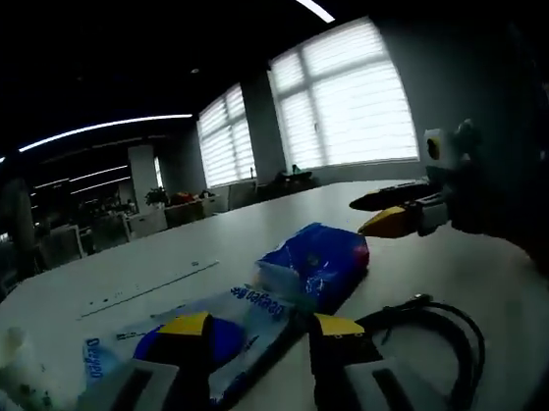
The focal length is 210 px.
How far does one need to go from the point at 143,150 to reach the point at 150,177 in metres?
0.83

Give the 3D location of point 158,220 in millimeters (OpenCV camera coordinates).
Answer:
(-1777, 204, 2844)

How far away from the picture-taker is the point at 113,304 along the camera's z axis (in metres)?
0.24

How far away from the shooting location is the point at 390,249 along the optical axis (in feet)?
1.01

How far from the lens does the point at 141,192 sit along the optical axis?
4.92 metres

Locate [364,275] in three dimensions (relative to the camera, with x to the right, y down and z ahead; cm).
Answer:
(12.3, 9.2, 25.1)

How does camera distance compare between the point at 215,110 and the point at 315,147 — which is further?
the point at 215,110

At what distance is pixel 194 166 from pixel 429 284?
219.76 inches

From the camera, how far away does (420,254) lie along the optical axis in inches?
10.29

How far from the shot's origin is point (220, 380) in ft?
0.36

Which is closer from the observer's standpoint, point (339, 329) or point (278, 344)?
point (339, 329)

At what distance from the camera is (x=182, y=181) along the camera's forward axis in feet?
17.73

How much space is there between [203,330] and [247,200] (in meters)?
2.56

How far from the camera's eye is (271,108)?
2.90m

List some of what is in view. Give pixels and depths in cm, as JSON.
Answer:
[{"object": "flat pouch", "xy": [262, 324], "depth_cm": 16.8}]

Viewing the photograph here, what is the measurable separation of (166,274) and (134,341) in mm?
233

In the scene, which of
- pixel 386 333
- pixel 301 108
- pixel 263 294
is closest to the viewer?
pixel 386 333

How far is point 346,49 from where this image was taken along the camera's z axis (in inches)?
73.67
